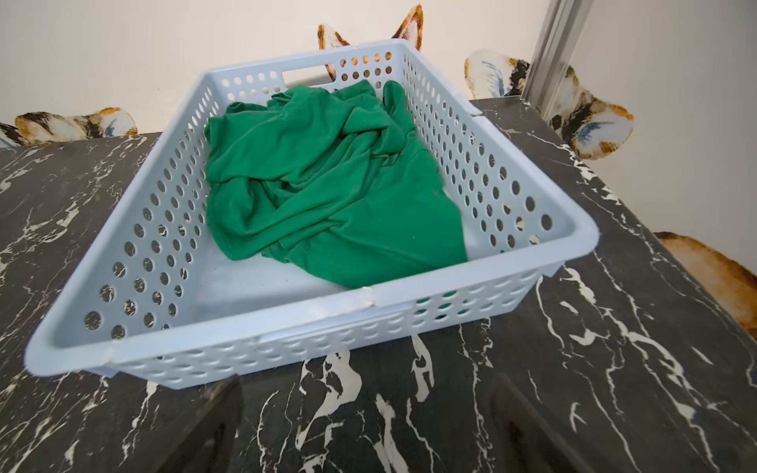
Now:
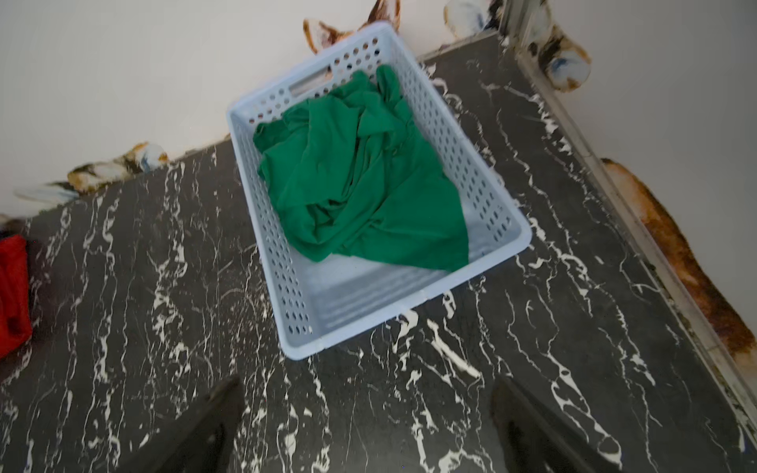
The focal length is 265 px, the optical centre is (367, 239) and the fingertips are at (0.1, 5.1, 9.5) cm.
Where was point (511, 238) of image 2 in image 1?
[554, 237]
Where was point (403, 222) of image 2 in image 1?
[375, 233]
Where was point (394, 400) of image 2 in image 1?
out of view
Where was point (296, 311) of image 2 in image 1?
[144, 305]
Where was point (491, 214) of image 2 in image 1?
[510, 228]
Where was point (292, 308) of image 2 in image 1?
[136, 294]
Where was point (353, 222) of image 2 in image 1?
[304, 214]
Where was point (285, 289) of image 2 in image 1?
[143, 262]
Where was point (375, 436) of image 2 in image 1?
out of view
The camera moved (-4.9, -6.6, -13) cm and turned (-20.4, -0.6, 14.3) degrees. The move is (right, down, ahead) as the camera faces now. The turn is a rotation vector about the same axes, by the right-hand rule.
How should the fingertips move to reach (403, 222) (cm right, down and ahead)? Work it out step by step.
In image 1: (375, 233)
Lens distortion: small
Without the rotation = (375, 233) rotated by (20.4, 0.6, -14.3) degrees = (364, 132)
Disparity in y = 132 - 222 = -90 px
Pixels from centre = 132 - 239 = -107 px
Depth = (focal length * move down - pixels from centre * move ahead) / disparity = (265 * (-6.6) - (-107) * (-13)) / (-90) = (-1749 - 1391) / (-90) = -3140 / (-90) = 34.9 cm
Right of the camera = (x - centre x) * depth / focal length = (403 - 367) * 34.9 / 265 = 4.7 cm
Down from the camera = (y - centre y) * depth / focal length = (222 - 239) * 34.9 / 265 = -2.2 cm
From the fingertips = (right, down, depth) - fingertips = (4.7, -2.2, 34.9) - (0.1, 5.1, 9.5) = (4.6, -7.3, 25.4) cm
Would the fingertips close on that exact spot? no
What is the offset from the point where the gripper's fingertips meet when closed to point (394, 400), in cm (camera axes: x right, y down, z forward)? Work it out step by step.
In image 1: out of view, so can't triangulate
Estimated depth ≈ 29.5 cm
Right of the camera ≈ 3.0 cm
Down from the camera ≈ 16.7 cm
From the fingertips = (right, down, depth) - fingertips = (3.0, 16.7, 29.5) - (0.1, 5.1, 9.5) = (2.9, 11.6, 20.0) cm
Would the fingertips close on that exact spot? no
